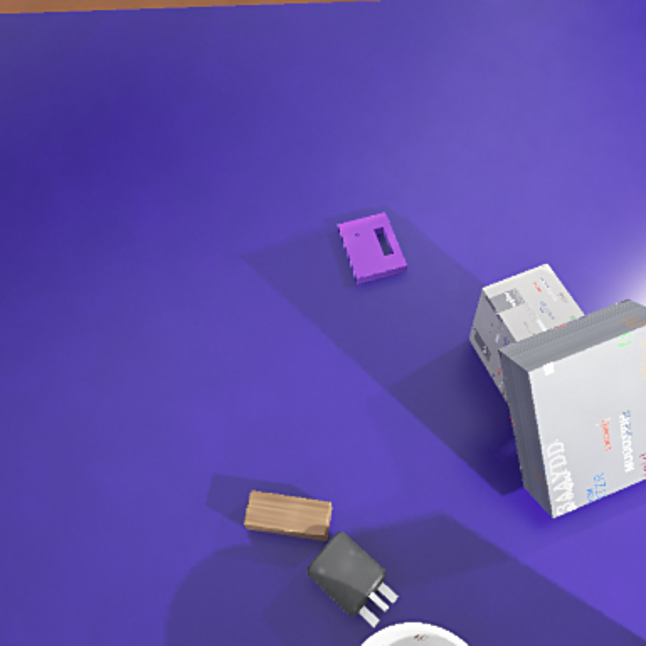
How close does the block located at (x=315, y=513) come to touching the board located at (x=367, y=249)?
221 mm
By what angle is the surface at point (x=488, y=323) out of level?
90 deg
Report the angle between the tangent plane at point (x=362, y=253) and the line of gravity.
90 deg
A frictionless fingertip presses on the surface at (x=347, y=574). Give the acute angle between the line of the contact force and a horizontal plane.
90 deg
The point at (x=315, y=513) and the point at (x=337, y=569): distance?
48 mm
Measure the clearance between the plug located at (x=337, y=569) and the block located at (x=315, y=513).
6 mm
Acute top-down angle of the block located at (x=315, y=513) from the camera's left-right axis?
9 deg
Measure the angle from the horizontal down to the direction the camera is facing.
60 deg
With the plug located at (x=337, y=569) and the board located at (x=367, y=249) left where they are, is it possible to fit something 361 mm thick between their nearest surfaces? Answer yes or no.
no
